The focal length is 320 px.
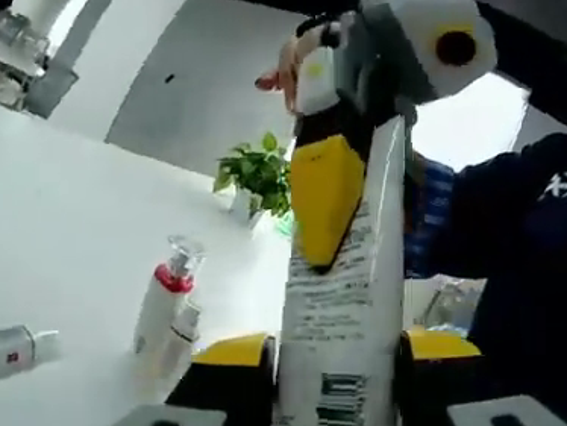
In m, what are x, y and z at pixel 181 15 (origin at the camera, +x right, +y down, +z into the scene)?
(-1.449, -2.510, 3.479)

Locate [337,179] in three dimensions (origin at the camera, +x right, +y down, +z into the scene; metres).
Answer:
(0.019, -0.012, 0.110)

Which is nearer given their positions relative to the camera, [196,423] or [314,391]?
[196,423]

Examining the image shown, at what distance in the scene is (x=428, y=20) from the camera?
0.430 ft

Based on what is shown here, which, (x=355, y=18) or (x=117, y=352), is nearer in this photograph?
(x=355, y=18)

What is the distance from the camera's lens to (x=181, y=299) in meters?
0.32

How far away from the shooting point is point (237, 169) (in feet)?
4.22

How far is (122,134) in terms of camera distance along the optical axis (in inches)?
137.64

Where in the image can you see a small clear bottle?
(6, 346)

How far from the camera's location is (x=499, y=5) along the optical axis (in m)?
1.66

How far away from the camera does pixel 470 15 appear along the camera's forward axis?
122mm

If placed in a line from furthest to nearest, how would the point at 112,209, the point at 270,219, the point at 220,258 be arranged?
the point at 270,219
the point at 220,258
the point at 112,209

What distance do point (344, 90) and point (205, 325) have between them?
46.1 cm

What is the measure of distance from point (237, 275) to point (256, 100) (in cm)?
252.9

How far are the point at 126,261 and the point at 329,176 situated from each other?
1.733 feet

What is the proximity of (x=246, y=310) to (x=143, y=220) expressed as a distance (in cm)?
35.1

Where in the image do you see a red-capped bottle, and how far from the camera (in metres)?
(162,300), 0.309 metres

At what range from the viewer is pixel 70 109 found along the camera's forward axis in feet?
7.60

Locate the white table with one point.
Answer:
(9, 216)

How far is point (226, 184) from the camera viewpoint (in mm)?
1384
